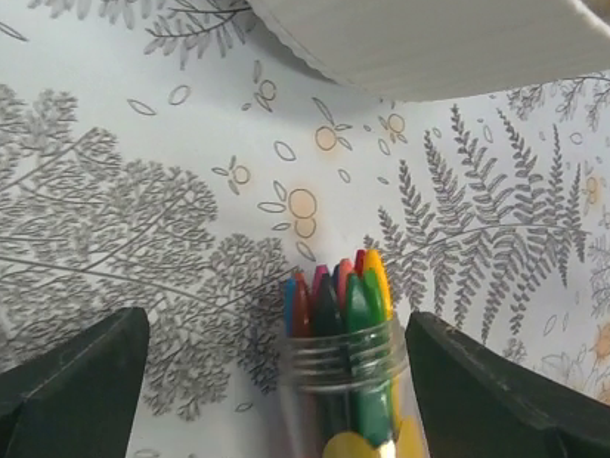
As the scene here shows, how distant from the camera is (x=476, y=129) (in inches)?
9.61

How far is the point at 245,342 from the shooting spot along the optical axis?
179 mm

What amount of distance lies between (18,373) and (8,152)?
6.4 cm

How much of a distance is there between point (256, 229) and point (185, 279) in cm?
2.8

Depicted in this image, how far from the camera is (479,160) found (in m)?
0.245

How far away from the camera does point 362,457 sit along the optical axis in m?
0.156

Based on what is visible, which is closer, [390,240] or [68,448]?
[68,448]

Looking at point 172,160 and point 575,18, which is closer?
point 575,18

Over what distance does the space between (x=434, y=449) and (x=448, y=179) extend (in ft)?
0.426

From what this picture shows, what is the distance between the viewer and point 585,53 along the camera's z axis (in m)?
0.126

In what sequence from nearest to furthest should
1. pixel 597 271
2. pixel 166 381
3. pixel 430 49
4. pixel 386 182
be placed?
pixel 430 49 → pixel 166 381 → pixel 386 182 → pixel 597 271

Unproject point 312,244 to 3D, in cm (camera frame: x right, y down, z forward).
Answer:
(0.2, 0.5, 19.3)

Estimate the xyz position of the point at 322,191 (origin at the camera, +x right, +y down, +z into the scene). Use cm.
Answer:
(0.6, -1.2, 19.6)

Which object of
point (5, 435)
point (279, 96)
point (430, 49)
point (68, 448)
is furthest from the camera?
point (279, 96)

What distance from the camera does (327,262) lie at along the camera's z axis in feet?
0.647

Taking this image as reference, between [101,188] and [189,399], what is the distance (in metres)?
0.066

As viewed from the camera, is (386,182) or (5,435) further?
(386,182)

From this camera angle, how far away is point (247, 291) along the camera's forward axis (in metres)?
0.179

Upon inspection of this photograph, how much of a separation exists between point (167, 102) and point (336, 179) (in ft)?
0.210

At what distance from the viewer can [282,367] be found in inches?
6.65

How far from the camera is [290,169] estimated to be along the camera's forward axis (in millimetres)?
188

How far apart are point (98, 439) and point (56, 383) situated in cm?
2.5

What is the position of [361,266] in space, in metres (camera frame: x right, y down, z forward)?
(0.016, 0.011, 0.170)
